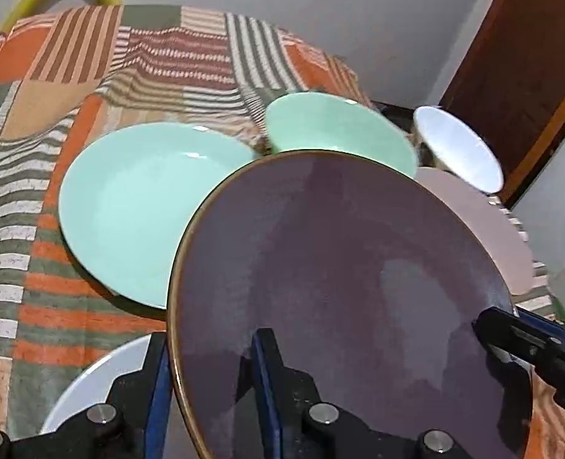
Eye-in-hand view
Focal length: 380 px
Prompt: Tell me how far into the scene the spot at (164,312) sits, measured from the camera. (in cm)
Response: Approx. 22.5 centimeters

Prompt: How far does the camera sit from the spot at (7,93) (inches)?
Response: Approx. 15.1 inches

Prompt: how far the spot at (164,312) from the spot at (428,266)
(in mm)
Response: Approx. 159 millimeters

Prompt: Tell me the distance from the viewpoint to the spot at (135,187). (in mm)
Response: Approx. 280 millimeters

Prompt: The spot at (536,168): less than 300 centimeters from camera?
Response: Yep

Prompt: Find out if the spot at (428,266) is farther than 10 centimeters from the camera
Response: Yep

